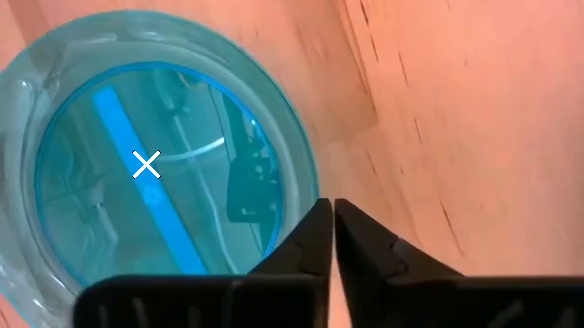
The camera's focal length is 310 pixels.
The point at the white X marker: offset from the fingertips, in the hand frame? You'd move 3.3 in left, 0.1 in up and 1.5 in forward.
